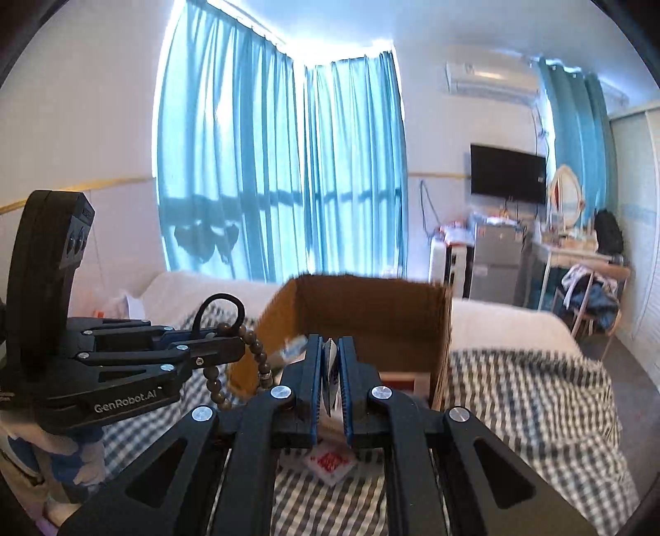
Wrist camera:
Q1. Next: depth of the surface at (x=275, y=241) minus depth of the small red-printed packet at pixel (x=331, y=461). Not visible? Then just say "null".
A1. 1.66 meters

